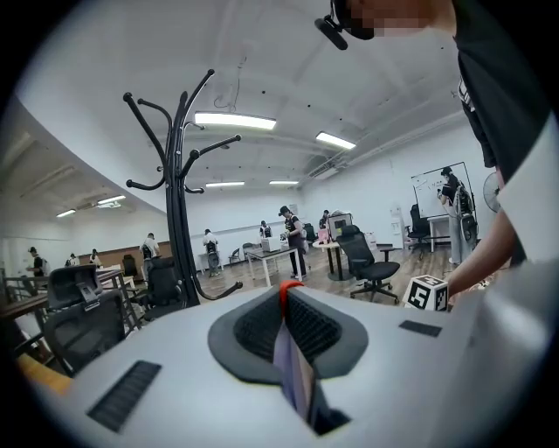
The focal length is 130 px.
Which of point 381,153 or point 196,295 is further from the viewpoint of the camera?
point 381,153

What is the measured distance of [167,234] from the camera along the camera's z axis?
384.5cm

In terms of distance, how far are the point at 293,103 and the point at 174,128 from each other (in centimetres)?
290.5

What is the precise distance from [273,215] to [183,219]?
17.826 ft

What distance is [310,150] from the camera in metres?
3.59

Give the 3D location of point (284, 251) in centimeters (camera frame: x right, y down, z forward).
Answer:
(9.3, 53.4, 243.5)

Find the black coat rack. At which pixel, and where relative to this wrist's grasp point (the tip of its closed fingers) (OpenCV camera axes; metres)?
(180,202), offset (-0.268, -0.108, 0.186)

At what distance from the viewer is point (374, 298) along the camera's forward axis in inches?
55.22

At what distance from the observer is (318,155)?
4086 millimetres

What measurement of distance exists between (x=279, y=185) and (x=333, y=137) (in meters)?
3.81

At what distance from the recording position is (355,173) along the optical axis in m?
3.84

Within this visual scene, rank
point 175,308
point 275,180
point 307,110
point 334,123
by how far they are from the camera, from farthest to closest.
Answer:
point 275,180
point 334,123
point 307,110
point 175,308

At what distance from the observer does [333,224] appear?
227.6cm

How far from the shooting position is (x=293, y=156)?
4001 mm

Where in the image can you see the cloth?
[292, 362]

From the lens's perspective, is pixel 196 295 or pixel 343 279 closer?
pixel 196 295

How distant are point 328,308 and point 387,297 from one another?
2.12m

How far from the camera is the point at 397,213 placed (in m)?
2.82

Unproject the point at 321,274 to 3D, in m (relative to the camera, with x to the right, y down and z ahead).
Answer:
(0.933, 1.122, 2.701)
